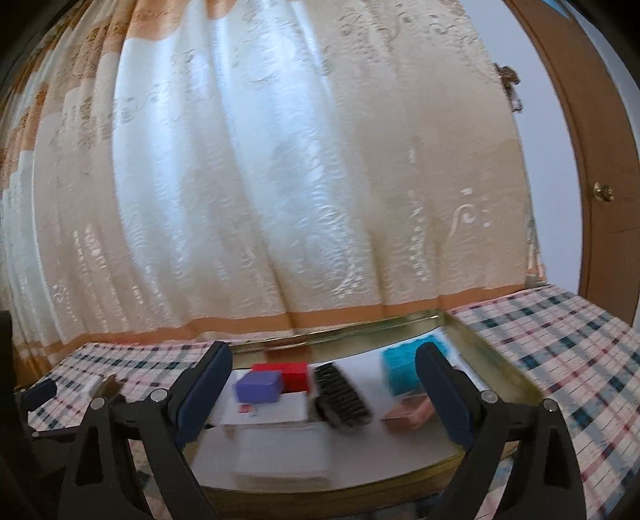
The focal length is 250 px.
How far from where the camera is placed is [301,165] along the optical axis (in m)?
0.317

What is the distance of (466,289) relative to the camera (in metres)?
0.363

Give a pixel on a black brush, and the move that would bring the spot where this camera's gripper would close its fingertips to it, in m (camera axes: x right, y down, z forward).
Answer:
(342, 395), offset (0.015, 0.061, 0.054)

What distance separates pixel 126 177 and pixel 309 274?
0.379 metres

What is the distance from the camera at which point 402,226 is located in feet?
1.122

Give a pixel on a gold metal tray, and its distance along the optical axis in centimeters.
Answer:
(492, 355), 18.1 centimeters

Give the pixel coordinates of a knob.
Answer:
(603,192)

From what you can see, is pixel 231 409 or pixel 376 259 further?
pixel 376 259

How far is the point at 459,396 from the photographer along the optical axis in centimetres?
6.5

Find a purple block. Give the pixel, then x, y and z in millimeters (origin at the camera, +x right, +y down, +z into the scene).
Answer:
(258, 387), at (-57, 98, 196)

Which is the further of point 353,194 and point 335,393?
point 353,194

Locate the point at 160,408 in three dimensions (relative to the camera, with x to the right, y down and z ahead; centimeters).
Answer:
(-5.1, 4.2, 5.7)

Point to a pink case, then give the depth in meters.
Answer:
[407, 412], 0.161 meters

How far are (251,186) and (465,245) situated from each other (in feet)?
1.130

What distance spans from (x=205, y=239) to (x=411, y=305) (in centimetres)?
35.1

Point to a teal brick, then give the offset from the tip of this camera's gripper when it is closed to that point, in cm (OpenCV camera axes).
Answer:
(404, 367), offset (7.5, 4.9, 8.0)

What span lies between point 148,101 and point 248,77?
229 mm

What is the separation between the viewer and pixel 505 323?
28.9 cm

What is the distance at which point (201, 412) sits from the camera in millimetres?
70

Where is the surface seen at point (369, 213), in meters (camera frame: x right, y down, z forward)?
(0.068, -0.091, 0.346)

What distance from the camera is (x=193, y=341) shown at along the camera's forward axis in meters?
0.409

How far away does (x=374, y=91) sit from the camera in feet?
0.917
